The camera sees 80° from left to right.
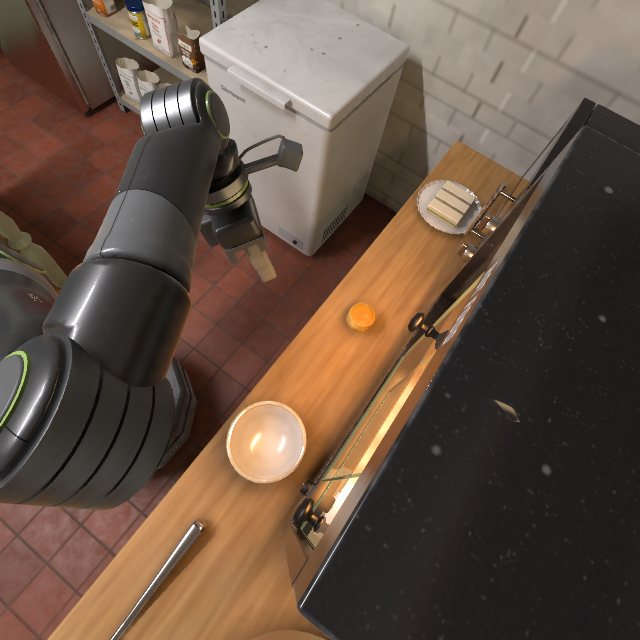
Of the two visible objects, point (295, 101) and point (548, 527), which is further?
point (295, 101)

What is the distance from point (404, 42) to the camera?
58.09 inches

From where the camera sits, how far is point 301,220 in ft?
5.656

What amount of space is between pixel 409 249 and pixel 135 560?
2.801ft

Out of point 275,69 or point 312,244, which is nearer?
point 275,69

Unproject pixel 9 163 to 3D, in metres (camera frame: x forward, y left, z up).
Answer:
(2.010, 1.640, 0.827)

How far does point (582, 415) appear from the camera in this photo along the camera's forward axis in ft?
0.973

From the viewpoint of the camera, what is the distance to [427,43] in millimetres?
1430

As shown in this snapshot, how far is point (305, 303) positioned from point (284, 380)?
3.613 ft

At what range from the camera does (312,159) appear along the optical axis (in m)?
1.390

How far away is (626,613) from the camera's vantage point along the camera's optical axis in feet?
0.803

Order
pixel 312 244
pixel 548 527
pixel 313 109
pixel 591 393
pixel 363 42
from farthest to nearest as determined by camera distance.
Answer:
1. pixel 312 244
2. pixel 363 42
3. pixel 313 109
4. pixel 591 393
5. pixel 548 527

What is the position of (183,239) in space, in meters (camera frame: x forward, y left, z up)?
(0.281, 0.101, 0.059)

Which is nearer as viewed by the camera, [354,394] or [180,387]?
[354,394]

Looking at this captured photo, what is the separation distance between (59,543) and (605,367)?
1758 mm

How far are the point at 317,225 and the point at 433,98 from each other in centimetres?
69.9

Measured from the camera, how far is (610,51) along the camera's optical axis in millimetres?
1148

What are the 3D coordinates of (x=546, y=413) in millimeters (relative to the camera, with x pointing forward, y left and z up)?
(294, -175, -72)

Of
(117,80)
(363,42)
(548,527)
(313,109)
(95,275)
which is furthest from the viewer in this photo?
(117,80)

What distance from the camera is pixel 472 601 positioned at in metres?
0.238

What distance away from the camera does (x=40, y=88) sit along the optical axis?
2.248 m

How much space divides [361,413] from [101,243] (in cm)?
53.4

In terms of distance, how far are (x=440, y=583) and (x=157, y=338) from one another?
0.237m
